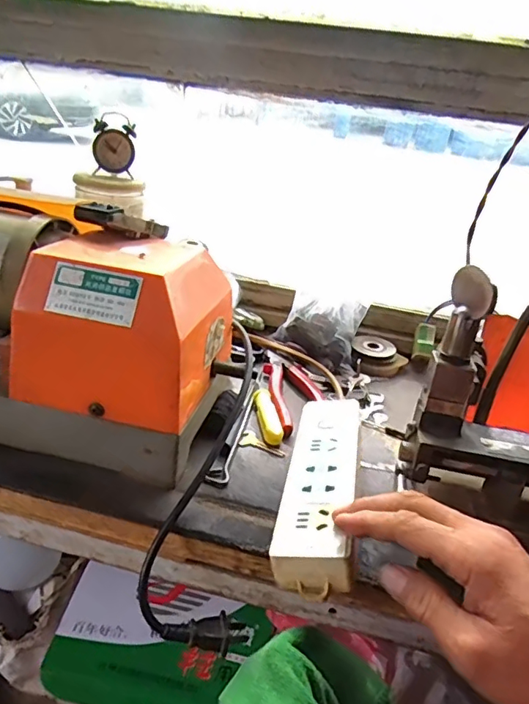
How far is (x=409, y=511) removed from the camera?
1.008ft

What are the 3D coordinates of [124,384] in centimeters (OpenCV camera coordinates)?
(-10.3, 2.4, 38.4)

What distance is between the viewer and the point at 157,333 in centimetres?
36.6

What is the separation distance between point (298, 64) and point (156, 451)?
437mm

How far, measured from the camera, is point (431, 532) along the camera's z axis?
0.941 ft

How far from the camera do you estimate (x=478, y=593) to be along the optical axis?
0.868 feet

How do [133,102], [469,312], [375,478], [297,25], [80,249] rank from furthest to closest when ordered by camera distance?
[133,102]
[297,25]
[375,478]
[80,249]
[469,312]

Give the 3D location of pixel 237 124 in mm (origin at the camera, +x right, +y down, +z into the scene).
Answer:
(-33, -276, 635)

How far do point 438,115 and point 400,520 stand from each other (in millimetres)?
451

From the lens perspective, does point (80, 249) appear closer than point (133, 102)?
Yes

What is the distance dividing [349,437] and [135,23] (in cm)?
49.5

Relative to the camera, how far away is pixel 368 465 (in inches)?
18.79

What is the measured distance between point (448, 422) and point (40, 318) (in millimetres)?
298

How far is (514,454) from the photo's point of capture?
1.141ft

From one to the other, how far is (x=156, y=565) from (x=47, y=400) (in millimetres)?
153

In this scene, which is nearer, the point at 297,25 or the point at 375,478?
the point at 375,478

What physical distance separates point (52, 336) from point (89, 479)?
11.5cm

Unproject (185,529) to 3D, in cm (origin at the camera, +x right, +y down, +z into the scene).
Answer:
(-5.8, 12.9, 38.0)

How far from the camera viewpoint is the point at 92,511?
390mm

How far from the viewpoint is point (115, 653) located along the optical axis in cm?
56.6

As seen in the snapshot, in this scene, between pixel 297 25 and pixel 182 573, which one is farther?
pixel 297 25

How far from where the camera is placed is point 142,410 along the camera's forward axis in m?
0.389

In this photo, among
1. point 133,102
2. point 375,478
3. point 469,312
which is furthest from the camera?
point 133,102
